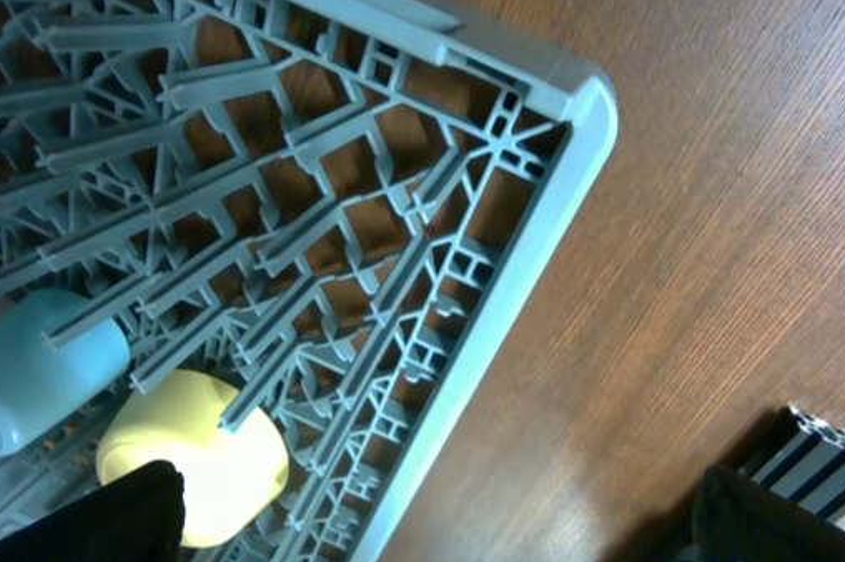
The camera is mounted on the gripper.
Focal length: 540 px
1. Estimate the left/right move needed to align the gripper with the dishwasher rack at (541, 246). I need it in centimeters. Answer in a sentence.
The sideways correction needed to align the end effector with the dishwasher rack at (541, 246) is 5.2 cm right.
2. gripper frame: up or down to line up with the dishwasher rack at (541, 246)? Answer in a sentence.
In the gripper's own frame, the vertical direction toward the dishwasher rack at (541, 246) is down.
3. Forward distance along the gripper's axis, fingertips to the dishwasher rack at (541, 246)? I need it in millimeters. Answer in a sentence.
Along the tool axis, the dishwasher rack at (541, 246) sits beyond the tool tip by 189 mm.
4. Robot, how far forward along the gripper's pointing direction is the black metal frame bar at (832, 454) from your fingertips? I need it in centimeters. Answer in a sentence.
Along where the gripper points, the separation between its tips and the black metal frame bar at (832, 454) is 15.9 cm.
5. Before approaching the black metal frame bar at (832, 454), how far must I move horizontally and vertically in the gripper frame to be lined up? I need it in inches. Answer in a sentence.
Aligning the claw with the black metal frame bar at (832, 454) in the end effector's frame takes 8.5 in right and 5.1 in down.
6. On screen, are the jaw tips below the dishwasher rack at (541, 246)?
Yes.
